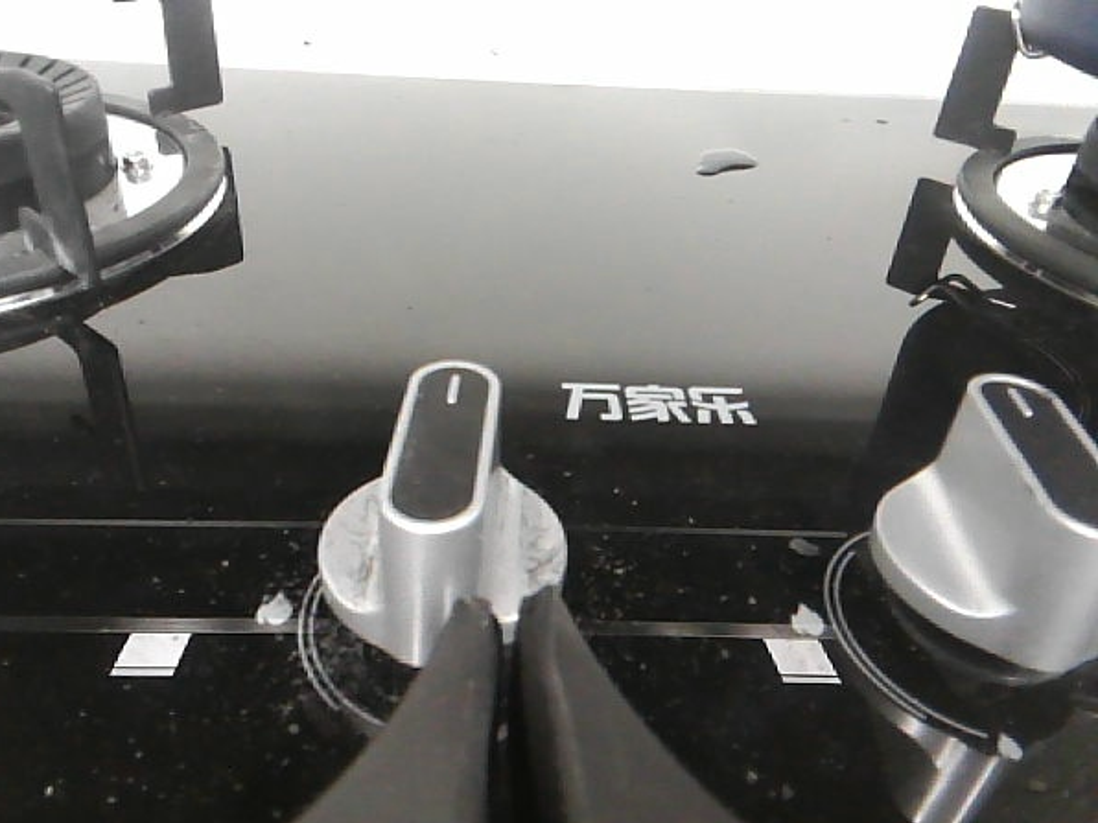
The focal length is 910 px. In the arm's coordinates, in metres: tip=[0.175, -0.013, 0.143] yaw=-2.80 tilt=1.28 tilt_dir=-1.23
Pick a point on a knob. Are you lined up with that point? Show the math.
Knob: pixel (441, 533)
Going straight down, the gripper lands at: (498, 806)
Gap right in the picture ≈ -0.009 m
Gap up in the picture ≈ 0.018 m
Picture right, in the arm's axes = (cos(yaw), sin(yaw)) = (cos(-2.80), sin(-2.80)) = (-0.942, -0.335)
Picture up, in the arm's axes = (-sin(yaw), cos(yaw)) = (0.335, -0.942)
Move = gap right * picture right + gap up * picture up = -0.009 * (-0.942, -0.335) + 0.018 * (0.335, -0.942) = (0.015, -0.014) m
Goal = tip + move = (0.175, -0.013) + (0.015, -0.014) = (0.190, -0.027) m
Distance to move = sqrt(0.015^2 + (-0.014)^2) = 0.021 m
Lined up (within 0.02 m)? 0.021 >= 0.02, so no
